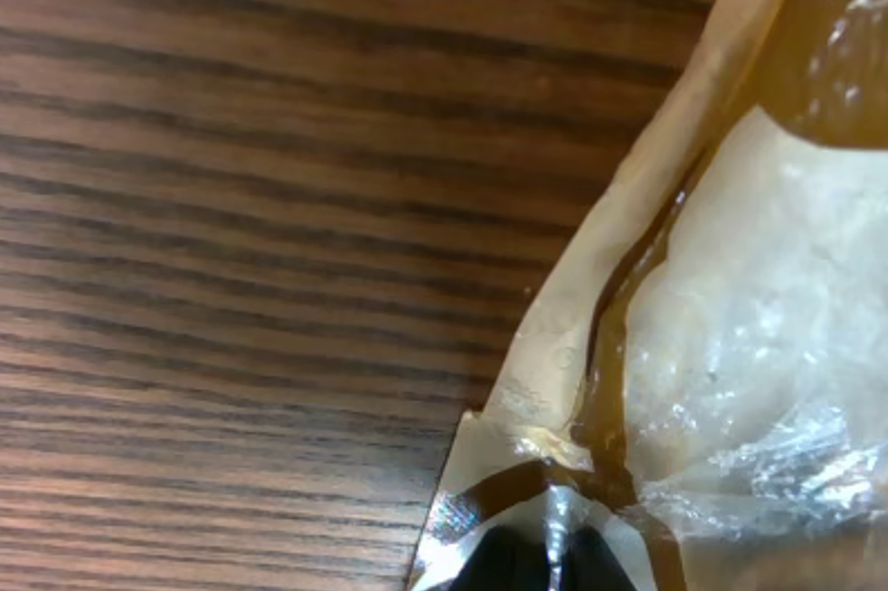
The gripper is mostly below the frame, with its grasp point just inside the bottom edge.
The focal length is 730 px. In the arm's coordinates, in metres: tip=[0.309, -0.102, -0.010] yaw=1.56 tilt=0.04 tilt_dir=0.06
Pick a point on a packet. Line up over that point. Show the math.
Packet: at (877, 383)
Going straight down, the gripper lands at: (536, 563)
Gap right in the picture ≈ 0.038 m
Gap up in the picture ≈ 0.029 m
Picture right, in the arm's axes = (cos(yaw), sin(yaw)) = (cos(1.56), sin(1.56)) = (0.011, 1.000)
Picture up, in the arm's axes = (-sin(yaw), cos(yaw)) = (-1.000, 0.011)
Move = gap right × picture right + gap up × picture up = 0.038 × (0.011, 1.000) + 0.029 × (-1.000, 0.011) = (-0.029, 0.038) m
Goal = tip + move = (0.309, -0.102) + (-0.029, 0.038) = (0.280, -0.064) m
Distance to move = √((-0.029)² + 0.038²) = 0.048 m
Already lined up (within 0.02 m)? 0.048 ≥ 0.02, so no
